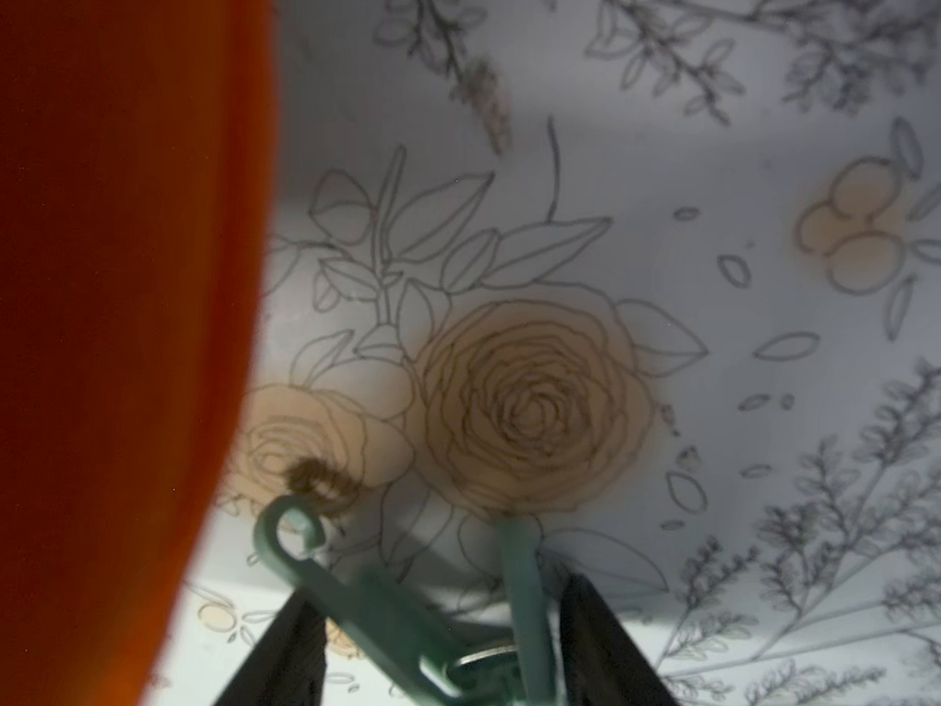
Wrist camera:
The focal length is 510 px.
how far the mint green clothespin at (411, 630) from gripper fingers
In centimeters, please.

1.0 cm in a straight line.

